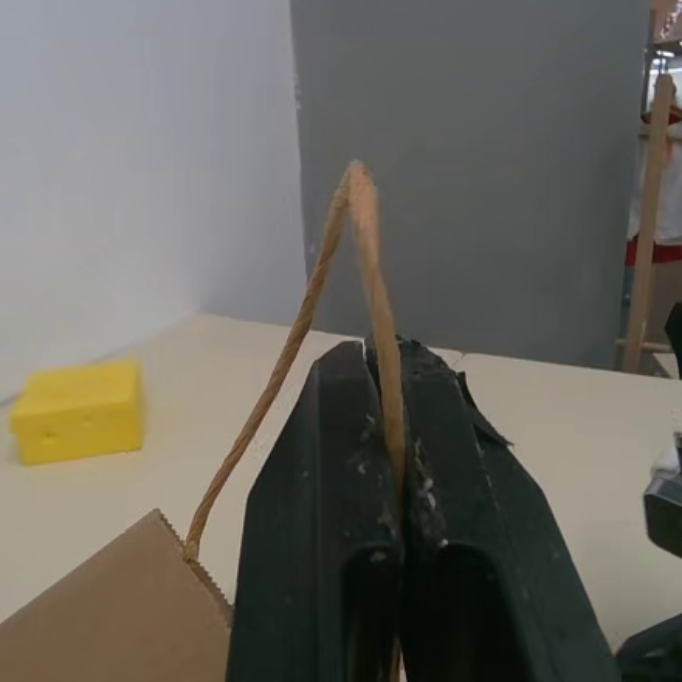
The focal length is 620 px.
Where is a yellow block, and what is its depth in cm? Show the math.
Pixel: (78, 411)
Edge pixels: (10, 421), (141, 404)
Span in the image = √((141 − 10)² + (421 − 404)²) = 132 px
True span ≈ 10.4 cm
Depth = focal length × true span ÷ span in the image = 620 × 10.4 ÷ 132 = 48.8 cm
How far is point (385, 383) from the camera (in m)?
0.069
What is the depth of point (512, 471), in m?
0.065
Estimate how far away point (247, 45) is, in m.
0.848
